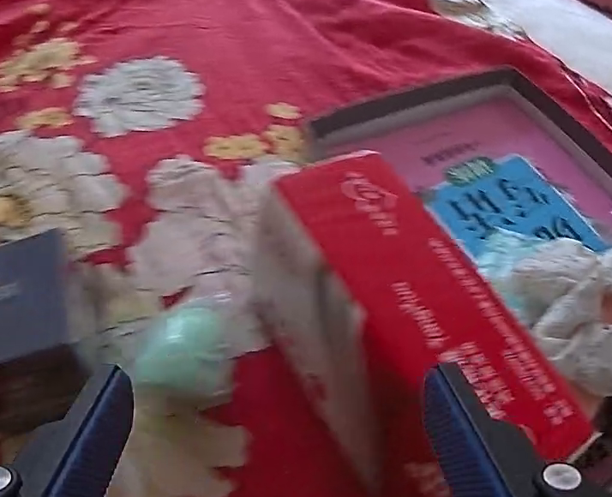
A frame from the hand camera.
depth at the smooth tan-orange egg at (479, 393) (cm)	smooth tan-orange egg not found
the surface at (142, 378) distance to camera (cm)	22.6
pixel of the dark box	(4, 314)
